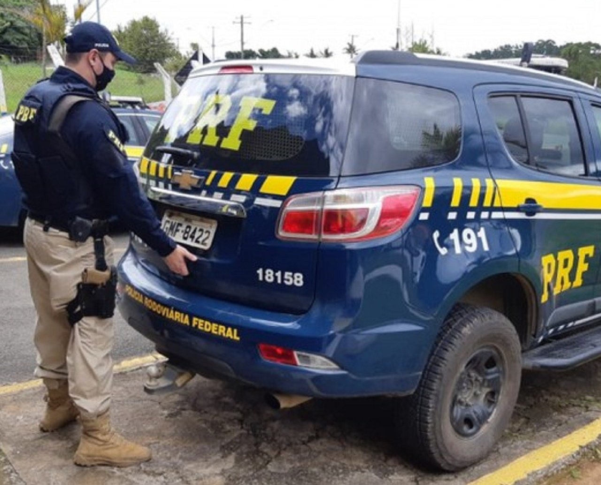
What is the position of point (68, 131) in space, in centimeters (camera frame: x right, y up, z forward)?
(-94, 45, 277)

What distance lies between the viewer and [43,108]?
9.16 ft

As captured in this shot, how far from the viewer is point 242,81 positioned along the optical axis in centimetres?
306

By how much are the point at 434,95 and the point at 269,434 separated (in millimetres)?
1833

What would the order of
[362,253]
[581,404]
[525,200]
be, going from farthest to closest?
1. [581,404]
2. [525,200]
3. [362,253]

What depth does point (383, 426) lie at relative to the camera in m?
3.56

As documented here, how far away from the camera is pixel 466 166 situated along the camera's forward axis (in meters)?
3.01

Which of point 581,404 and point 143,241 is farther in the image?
point 581,404

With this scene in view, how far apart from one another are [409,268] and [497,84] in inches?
46.4

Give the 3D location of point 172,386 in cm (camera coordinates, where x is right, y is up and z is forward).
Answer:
(-59, -67, 316)

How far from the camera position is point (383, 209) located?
2.65m

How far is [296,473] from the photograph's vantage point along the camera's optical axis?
311 centimetres

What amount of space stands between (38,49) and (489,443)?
29.4m

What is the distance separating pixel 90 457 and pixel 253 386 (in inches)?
34.3

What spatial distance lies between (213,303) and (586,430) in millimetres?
2161

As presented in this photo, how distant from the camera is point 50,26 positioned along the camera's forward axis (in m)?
16.0

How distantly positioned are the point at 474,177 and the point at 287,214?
35.5 inches

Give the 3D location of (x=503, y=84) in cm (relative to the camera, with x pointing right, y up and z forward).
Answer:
(100, 77, 335)

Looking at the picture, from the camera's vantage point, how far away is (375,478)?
3104mm

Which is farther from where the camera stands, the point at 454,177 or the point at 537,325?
the point at 537,325

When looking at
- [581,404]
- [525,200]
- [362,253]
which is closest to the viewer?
[362,253]

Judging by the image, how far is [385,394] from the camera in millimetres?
2771

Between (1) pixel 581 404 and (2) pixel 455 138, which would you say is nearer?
(2) pixel 455 138
